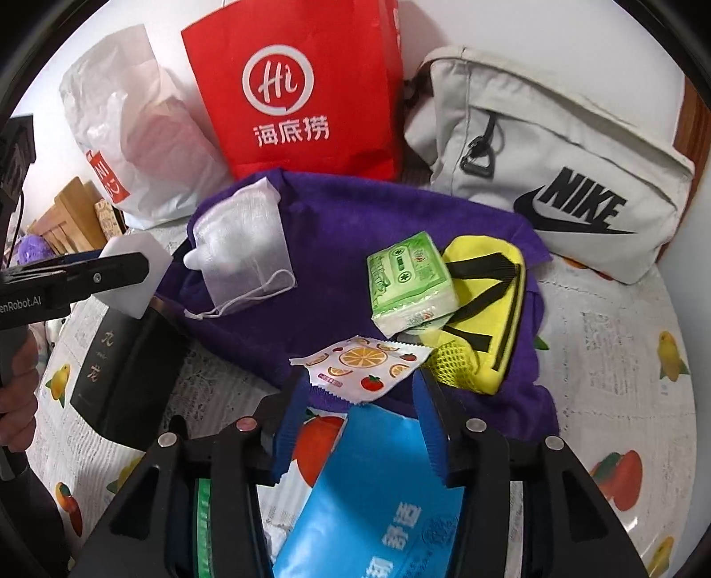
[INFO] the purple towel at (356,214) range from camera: 0.285 metres.
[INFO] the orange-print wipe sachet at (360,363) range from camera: 0.157 metres.
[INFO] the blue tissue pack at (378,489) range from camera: 0.096 metres.
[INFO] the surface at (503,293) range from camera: 0.160 metres.
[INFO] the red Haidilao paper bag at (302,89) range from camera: 0.213 metres.
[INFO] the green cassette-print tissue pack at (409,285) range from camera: 0.170 metres.
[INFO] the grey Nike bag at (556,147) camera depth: 0.162 metres.
